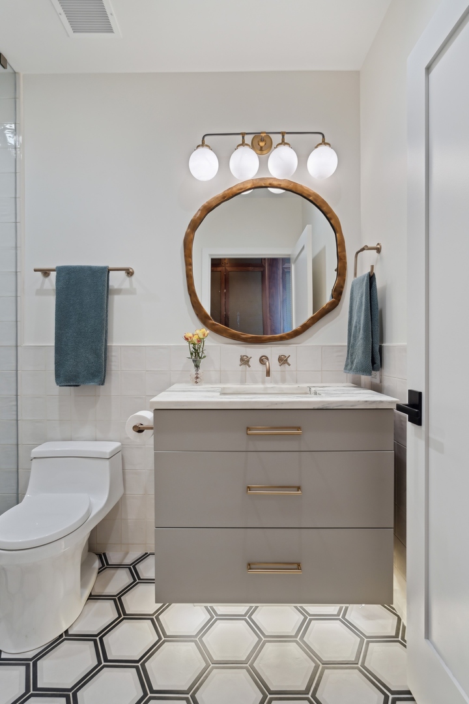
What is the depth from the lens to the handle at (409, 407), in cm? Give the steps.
Opposite edges: (412, 390), (412, 423)
Real span across the line of sight ~ 10.0 cm
Span in pixels = 423 - 390 = 33 px
Focal length ~ 330 px
Distance from the camera = focal length * real span / span in pixels = 330 * 10.0 / 33 = 100.0 cm
